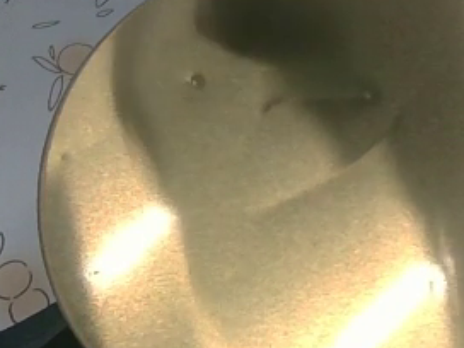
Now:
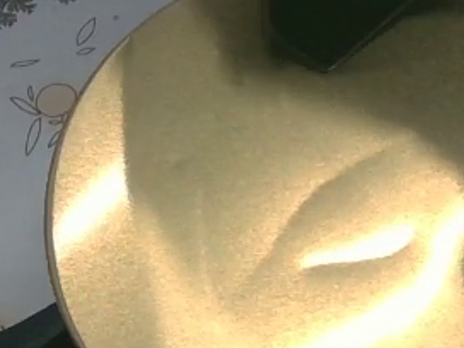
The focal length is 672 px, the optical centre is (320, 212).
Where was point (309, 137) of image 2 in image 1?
moved
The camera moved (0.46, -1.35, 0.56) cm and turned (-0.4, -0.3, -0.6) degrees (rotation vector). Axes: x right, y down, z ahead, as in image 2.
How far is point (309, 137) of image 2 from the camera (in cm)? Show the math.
In image 1: it moved, so can't triangulate
Estimated depth ≈ 9.6 cm
